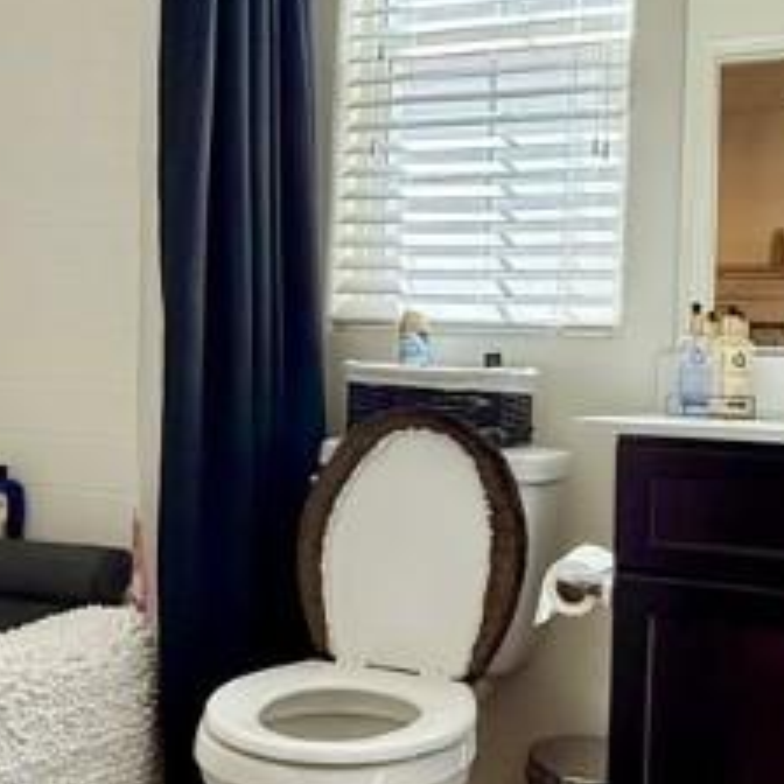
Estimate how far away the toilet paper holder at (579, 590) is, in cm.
164.6
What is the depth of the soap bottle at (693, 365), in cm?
201.6
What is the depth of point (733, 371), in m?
2.00
